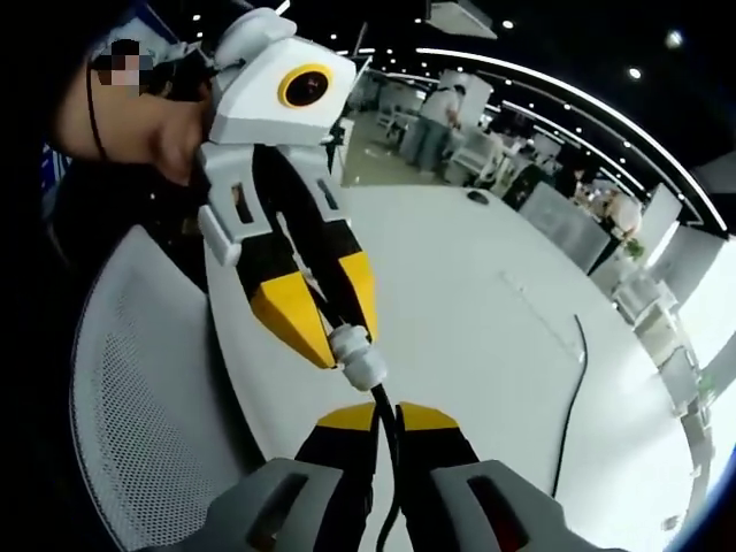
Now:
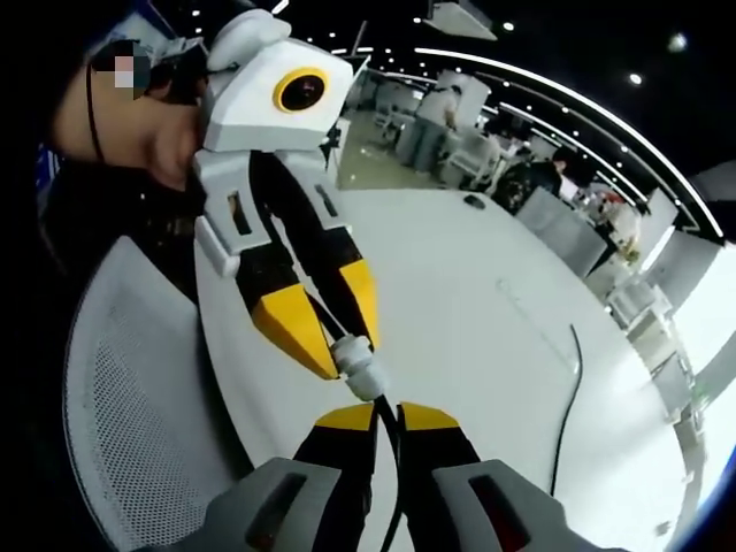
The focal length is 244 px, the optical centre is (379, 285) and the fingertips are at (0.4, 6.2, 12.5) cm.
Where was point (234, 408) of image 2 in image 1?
[241, 396]
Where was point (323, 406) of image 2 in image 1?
[326, 403]
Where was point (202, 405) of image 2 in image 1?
[212, 395]
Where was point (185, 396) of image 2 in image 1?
[194, 383]
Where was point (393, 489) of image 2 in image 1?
[390, 488]
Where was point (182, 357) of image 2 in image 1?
[191, 345]
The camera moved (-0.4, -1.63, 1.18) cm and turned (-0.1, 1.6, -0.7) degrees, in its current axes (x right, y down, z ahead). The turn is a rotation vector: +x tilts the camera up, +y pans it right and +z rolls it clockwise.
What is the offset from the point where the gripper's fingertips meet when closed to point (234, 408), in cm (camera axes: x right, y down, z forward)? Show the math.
In image 1: (241, 396)
Lens distortion: too large to triangulate
Depth ≈ 21.6 cm
Right of the camera ≈ -16.6 cm
Down from the camera ≈ 14.1 cm
Offset = (right, down, depth) − fingertips = (-16.6, 14.1, 21.6) − (0.4, 6.2, 12.5) = (-17.0, 7.9, 9.1) cm
Between the fingers? no
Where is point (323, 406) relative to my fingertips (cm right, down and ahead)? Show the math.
In image 1: (326, 403)
Lens distortion: too large to triangulate
Depth ≈ 25.5 cm
Right of the camera ≈ -6.5 cm
Down from the camera ≈ 14.1 cm
Offset = (right, down, depth) − fingertips = (-6.5, 14.1, 25.5) − (0.4, 6.2, 12.5) = (-6.9, 7.9, 13.0) cm
Between the fingers? no
